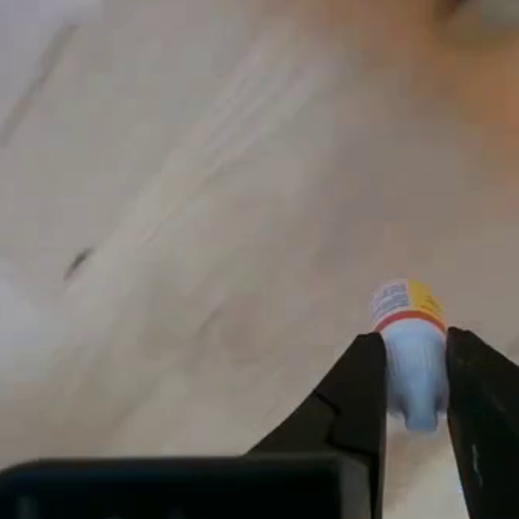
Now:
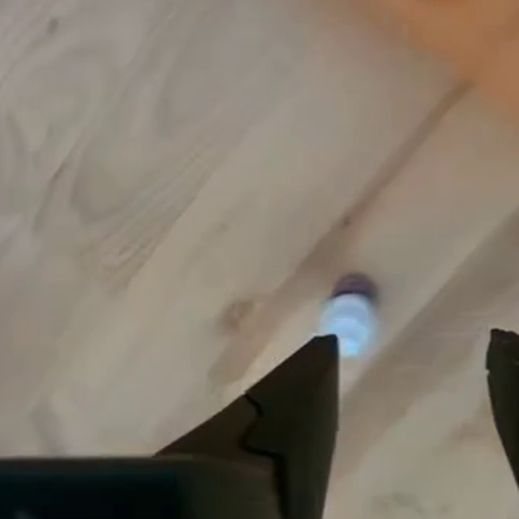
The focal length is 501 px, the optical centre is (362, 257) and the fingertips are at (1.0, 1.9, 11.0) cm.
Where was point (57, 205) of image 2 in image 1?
[210, 343]
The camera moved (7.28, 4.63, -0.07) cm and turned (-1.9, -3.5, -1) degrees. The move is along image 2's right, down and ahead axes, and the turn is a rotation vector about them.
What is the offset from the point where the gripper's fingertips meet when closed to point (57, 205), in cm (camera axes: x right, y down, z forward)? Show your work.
Same point in image 1: (210, 343)
Lens distortion: small
Without the rotation = (210, 343) rotated by (1.9, 3.5, 1) degrees = (242, 322)
Parallax in x = 242 - 57 = 185 px
Pixels from centre = 242 - 362 = -120 px
Depth = (focal length · move right - pixels from centre · move ahead) / parallax = (501 · 7.28 - (-120) · (-0.07)) / 185 = (3647.28 - 8.4) / 185 = 3638.88 / 185 = 19.7 cm
Right of the camera = (x - centre x) · depth / focal length = (57 - 362) · 19.7 / 501 = -12.0 cm
Down from the camera = (y - centre y) · depth / focal length = (205 - 257) · 19.7 / 501 = -2.0 cm
Offset = (right, down, depth) - fingertips = (-12.0, -2.0, 19.7) - (1.0, 1.9, 11.0) = (-13.0, -3.9, 8.7) cm
Between the fingers? no
